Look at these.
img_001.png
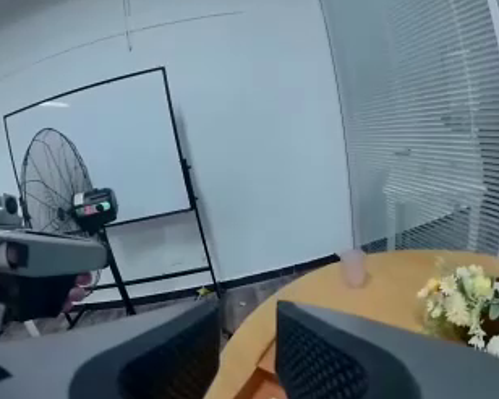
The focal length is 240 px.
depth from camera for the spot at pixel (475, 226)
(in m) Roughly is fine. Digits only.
0.8
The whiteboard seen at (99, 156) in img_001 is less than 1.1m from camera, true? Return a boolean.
false
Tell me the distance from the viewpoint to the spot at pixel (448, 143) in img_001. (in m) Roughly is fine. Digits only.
0.8
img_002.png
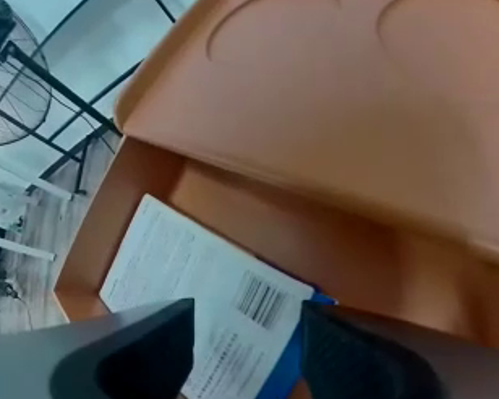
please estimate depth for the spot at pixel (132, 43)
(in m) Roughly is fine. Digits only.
1.3
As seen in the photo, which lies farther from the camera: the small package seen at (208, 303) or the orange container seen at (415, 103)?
small package
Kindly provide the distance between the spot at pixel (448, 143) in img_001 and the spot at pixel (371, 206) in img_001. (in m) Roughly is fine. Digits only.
0.7
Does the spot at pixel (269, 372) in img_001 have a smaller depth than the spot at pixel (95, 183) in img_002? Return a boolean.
true
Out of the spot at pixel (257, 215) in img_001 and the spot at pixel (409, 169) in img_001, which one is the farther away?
spot at pixel (257, 215) in img_001
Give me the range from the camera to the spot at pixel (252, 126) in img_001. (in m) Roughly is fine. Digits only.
1.8
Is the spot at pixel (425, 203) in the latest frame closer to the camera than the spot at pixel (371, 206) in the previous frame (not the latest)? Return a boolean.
true
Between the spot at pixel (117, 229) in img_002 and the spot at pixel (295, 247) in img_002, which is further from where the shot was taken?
spot at pixel (117, 229) in img_002
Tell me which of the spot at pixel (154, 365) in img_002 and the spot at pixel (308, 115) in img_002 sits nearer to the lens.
spot at pixel (154, 365) in img_002
